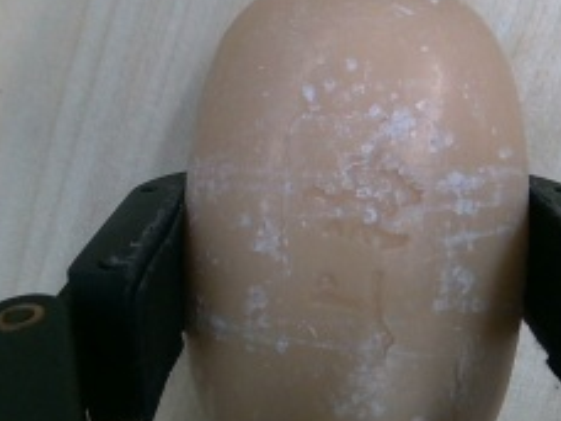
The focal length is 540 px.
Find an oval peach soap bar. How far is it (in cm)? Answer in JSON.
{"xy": [358, 171], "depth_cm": 7.3}
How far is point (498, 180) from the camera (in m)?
0.079
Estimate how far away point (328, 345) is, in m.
0.074
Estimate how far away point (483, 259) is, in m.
0.077
